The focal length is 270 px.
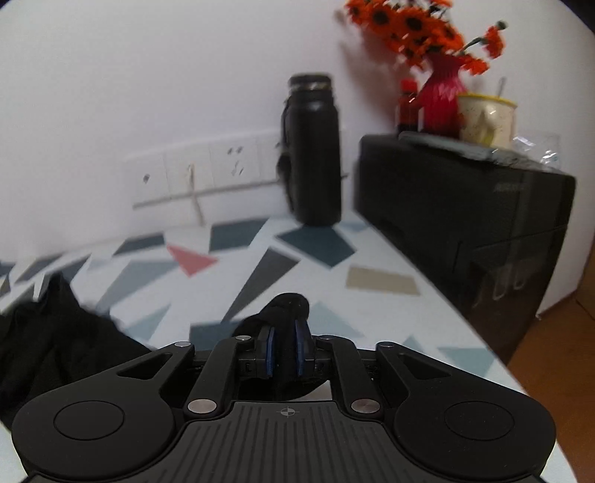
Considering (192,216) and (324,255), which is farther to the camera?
(192,216)

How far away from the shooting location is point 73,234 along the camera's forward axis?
1.469ft

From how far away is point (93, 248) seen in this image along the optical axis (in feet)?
1.47

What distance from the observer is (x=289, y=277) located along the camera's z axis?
12.26 inches

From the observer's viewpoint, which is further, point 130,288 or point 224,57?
point 224,57

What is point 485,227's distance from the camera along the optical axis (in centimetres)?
21.2

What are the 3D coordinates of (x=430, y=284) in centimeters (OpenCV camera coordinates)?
(15.6, 2.8, 27.0)

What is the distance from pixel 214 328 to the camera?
24.4 centimetres

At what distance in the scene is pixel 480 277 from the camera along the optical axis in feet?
0.79

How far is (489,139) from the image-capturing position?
9.46 inches

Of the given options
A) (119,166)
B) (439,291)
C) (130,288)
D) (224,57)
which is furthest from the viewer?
(119,166)

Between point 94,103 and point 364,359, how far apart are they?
548 millimetres

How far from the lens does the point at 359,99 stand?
16.77 inches

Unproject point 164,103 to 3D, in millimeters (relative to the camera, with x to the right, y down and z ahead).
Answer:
(-203, -261, 382)

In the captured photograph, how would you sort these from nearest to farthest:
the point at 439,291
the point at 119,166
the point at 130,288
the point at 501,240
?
1. the point at 501,240
2. the point at 439,291
3. the point at 130,288
4. the point at 119,166

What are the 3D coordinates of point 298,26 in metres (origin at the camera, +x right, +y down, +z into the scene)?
(0.022, -0.397, 0.350)

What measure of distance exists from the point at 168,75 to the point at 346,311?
448mm

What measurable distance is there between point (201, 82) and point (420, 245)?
41.4cm

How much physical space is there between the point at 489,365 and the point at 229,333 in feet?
0.74

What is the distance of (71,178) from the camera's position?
0.40 m

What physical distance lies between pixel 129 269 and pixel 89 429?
0.37 metres

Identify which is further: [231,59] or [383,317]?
[231,59]

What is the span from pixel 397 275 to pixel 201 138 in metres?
0.37
